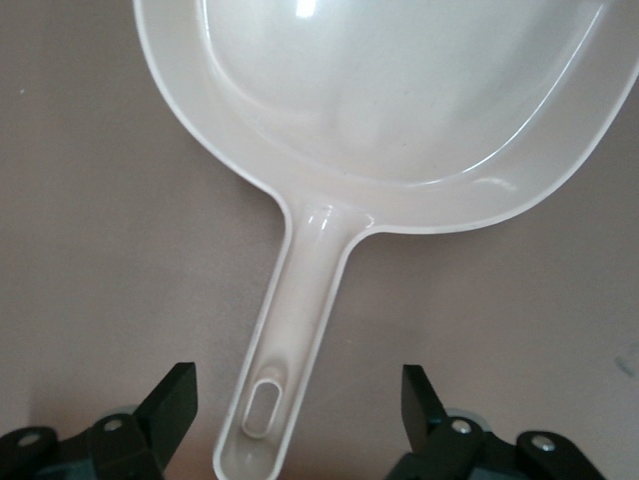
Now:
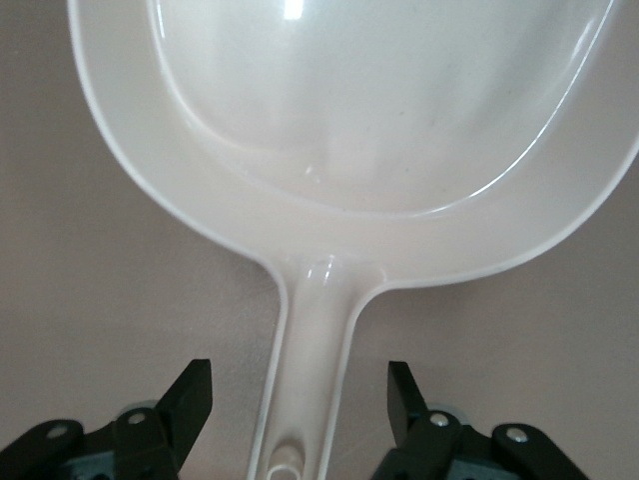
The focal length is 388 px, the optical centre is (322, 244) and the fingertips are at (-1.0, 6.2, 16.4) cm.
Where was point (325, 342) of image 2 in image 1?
[319, 276]
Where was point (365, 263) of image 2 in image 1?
[359, 213]
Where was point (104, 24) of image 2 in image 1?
out of view
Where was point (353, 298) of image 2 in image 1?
[346, 239]
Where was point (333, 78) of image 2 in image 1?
[350, 55]
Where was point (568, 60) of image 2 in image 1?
[553, 65]
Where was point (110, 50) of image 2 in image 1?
out of view
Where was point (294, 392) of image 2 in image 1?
[285, 319]
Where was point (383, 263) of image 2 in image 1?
[374, 214]
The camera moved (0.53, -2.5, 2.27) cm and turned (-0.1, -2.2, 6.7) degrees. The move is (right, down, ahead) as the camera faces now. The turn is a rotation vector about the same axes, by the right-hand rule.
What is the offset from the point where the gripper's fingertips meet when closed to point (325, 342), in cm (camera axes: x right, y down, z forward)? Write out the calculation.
In image 1: (319, 276)
Lens distortion: small
With the camera's turn undone = (319, 276) rotated by (0.1, 2.2, -6.7) degrees = (338, 275)
Shift in y = 275 - 342 = -67 px
Pixels from centre = 275 - 244 = 31 px
Depth = (focal length · move down - pixels from centre · move ahead) / shift = (388 · (-2.5) - 31 · 2.27) / (-67) = (-970 - 70.37) / (-67) = -1040.37 / (-67) = 15.5 cm
Right of the camera = (x - centre x) · depth / focal length = (325 - 322) · 15.5 / 388 = 0.1 cm
Down from the camera = (y - centre y) · depth / focal length = (342 - 244) · 15.5 / 388 = 3.9 cm
Offset = (right, down, depth) - fingertips = (0.1, 3.9, 15.5) - (-1.0, 6.2, 16.4) = (1.1, -2.3, -0.9) cm
Would the fingertips close on that exact spot? no
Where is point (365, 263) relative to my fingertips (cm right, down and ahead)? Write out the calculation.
In image 1: (359, 213)
Lens distortion: small
With the camera's turn undone = (359, 213) rotated by (0.1, 2.2, -6.7) degrees = (370, 207)
Shift in y = 207 - 263 = -56 px
Pixels from centre = 207 - 244 = -37 px
Depth = (focal length · move down - pixels from centre · move ahead) / shift = (388 · (-2.5) - (-37) · 2.27) / (-56) = (-970 - (-83.99)) / (-56) = -886.01 / (-56) = 15.8 cm
Right of the camera = (x - centre x) · depth / focal length = (365 - 322) · 15.8 / 388 = 1.8 cm
Down from the camera = (y - centre y) · depth / focal length = (263 - 244) · 15.8 / 388 = 0.8 cm
Offset = (right, down, depth) - fingertips = (1.8, 0.8, 15.8) - (-1.0, 6.2, 16.4) = (2.8, -5.4, -0.6) cm
Would the fingertips close on that exact spot? no
